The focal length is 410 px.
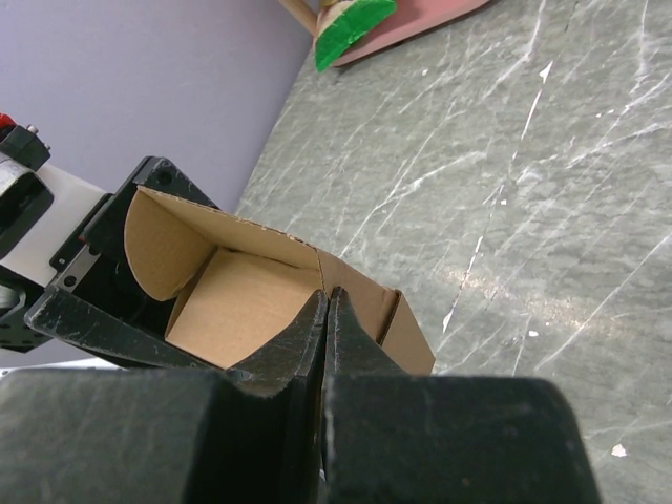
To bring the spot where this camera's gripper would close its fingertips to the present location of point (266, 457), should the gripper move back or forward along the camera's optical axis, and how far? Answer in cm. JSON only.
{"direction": "back", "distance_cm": 9.6}

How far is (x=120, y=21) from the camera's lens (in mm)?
640

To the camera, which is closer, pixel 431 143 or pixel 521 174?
pixel 521 174

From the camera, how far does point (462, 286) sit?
0.438 m

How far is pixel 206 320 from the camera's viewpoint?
205 millimetres

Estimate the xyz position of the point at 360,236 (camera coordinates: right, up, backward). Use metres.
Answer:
(0.023, 0.018, -0.558)

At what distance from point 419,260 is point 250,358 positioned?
16.29 inches

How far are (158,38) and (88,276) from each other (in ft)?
1.996

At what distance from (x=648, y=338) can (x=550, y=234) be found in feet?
0.395

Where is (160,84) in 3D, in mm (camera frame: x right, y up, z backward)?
(-313, 281, -698)

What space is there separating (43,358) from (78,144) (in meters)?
0.346

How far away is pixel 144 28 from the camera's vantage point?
0.664 metres

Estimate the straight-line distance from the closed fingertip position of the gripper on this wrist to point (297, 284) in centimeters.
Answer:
4.5

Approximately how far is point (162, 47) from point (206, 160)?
198mm

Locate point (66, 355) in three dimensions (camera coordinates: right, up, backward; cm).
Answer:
(-45.9, -17.5, -67.7)

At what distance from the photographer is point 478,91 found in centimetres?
51.4

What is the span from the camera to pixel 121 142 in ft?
2.215

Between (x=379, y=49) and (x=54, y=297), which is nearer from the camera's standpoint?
(x=54, y=297)

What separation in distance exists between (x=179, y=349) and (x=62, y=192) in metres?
0.100

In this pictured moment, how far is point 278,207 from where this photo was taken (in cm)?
70.8

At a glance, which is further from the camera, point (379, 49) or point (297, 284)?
point (379, 49)

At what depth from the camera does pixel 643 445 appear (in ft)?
0.987

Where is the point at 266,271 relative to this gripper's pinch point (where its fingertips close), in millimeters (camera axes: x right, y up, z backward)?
(-33, 8, -53)

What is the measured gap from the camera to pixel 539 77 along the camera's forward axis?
1.527 ft

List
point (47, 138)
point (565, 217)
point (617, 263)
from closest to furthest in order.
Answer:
point (617, 263)
point (565, 217)
point (47, 138)

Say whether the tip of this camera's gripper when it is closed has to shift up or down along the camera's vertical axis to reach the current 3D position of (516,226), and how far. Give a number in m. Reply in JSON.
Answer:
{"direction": "up", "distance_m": 0.043}

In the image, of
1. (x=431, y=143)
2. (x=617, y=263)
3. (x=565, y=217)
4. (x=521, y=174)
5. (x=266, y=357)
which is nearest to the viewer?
(x=266, y=357)
